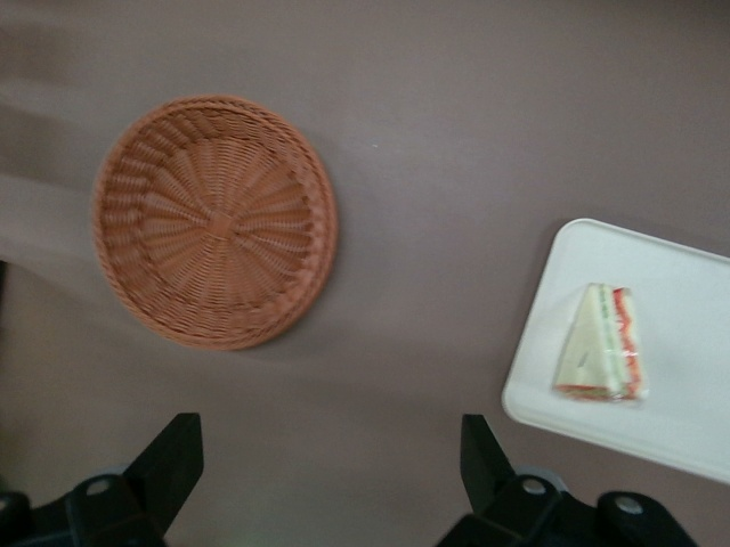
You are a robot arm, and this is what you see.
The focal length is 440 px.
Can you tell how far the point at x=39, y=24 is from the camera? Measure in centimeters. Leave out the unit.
55.3

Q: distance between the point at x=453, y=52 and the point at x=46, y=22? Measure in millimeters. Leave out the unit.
507

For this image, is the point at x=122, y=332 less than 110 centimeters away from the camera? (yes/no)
yes

